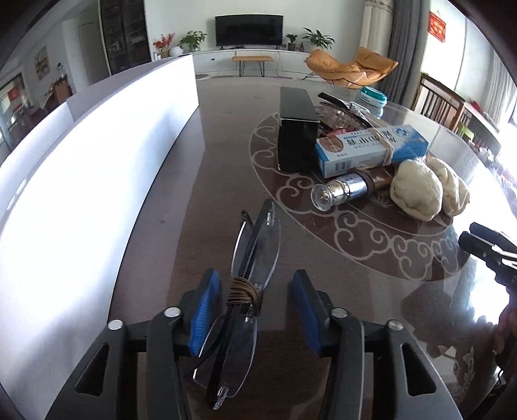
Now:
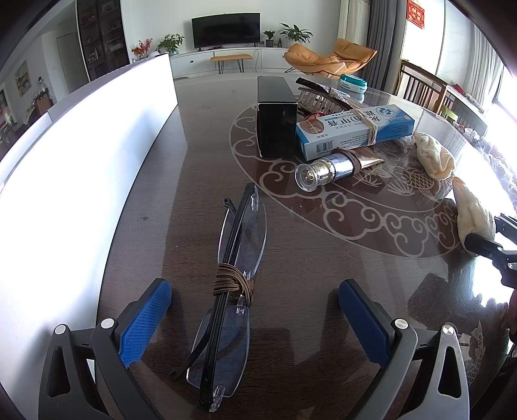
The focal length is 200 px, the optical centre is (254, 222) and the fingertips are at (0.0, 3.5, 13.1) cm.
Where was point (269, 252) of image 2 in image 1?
[280, 266]
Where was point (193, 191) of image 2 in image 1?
[210, 198]
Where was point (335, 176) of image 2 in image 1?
[349, 197]
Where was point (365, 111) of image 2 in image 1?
[382, 131]
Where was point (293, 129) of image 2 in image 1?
[313, 144]
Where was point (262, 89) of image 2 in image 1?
[285, 101]
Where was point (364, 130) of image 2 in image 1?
[381, 151]
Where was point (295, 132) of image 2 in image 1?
[315, 148]
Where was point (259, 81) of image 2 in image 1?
[282, 92]
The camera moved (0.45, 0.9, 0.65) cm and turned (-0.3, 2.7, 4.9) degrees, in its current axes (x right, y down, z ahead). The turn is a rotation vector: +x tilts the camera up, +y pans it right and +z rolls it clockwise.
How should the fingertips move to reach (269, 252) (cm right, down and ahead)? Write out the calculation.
Same point in image 1: (280, 266)
Lens distortion: small
Corrected for the turn = (280, 266) rotated by (0.3, -2.7, -4.9) degrees = (274, 263)
Disparity in y = 263 − 252 = 11 px
Pixels from centre = 263 − 222 = 41 px
Depth = (focal length × move down − pixels from centre × move ahead) ÷ disparity = (200 × 0.9 − 41 × 0.65) ÷ 11 = (180 − 26.65) ÷ 11 = 153.35 ÷ 11 = 13.9 cm
Right of the camera = (x − centre x) × depth ÷ focal length = (269 − 254) × 13.9 ÷ 200 = 1.0 cm
Down from the camera = (y − centre y) × depth ÷ focal length = (252 − 222) × 13.9 ÷ 200 = 2.1 cm
Offset = (right, down, depth) − fingertips = (1.0, 2.1, 13.9) − (0.0, 3.5, 13.1) = (1.0, -1.4, 0.8) cm
Is that point where the fingertips would close? maybe
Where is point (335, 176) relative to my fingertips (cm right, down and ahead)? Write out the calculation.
Same point in image 1: (349, 197)
Lens distortion: small
Corrected for the turn = (349, 197) rotated by (0.3, -2.7, -4.9) degrees = (335, 189)
Disparity in y = 189 − 176 = 13 px
Pixels from centre = 189 − 222 = -33 px
Depth = (focal length × move down − pixels from centre × move ahead) ÷ disparity = (200 × 0.9 − (-33) × 0.65) ÷ 13 = (180 − (-21.45)) ÷ 13 = 201.45 ÷ 13 = 15.5 cm
Right of the camera ≈ 6.9 cm
Down from the camera ≈ -3.8 cm
Offset = (right, down, depth) − fingertips = (6.9, -3.8, 15.5) − (0.0, 3.5, 13.1) = (6.9, -7.3, 2.4) cm
Is that point where the fingertips would close? no
